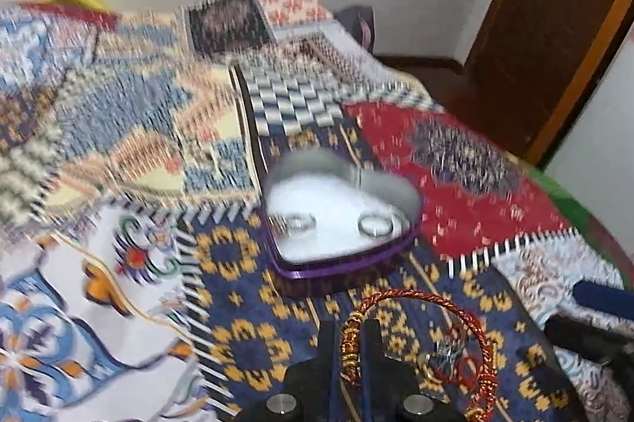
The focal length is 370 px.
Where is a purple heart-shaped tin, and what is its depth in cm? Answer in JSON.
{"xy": [345, 260], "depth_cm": 19.5}
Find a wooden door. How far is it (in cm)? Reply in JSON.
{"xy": [562, 2], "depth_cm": 125.7}
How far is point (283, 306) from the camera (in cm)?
20.3
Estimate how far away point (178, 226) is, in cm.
22.0
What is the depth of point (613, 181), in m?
0.933
